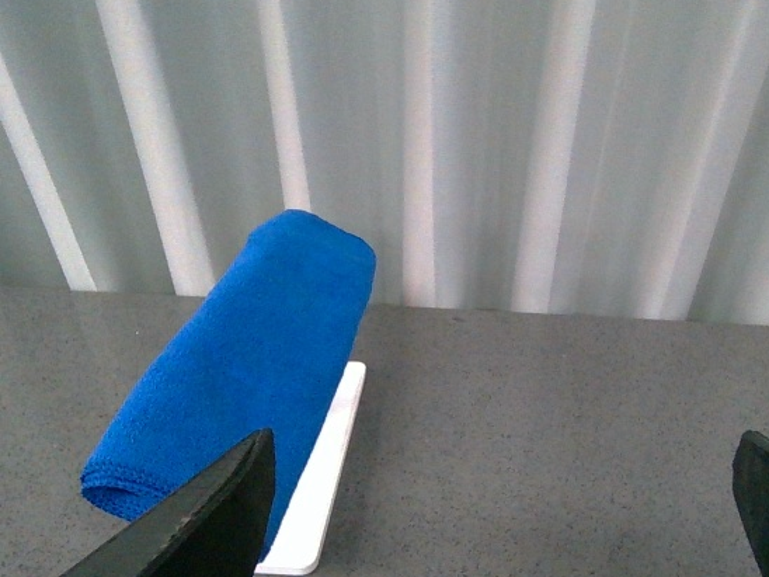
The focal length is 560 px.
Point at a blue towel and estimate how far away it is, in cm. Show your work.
Position in the image: (260, 355)
Opposite edges: (168, 345), (326, 412)
Size in pixels = √((326 − 168)² + (412 − 345)²) = 172 px
Actual size ≈ 10.2 cm
Distance = focal length × actual size / size in pixels = 560 × 10.2 / 172 = 33.2 cm
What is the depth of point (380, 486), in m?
0.450
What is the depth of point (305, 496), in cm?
42.7
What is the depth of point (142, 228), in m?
0.676
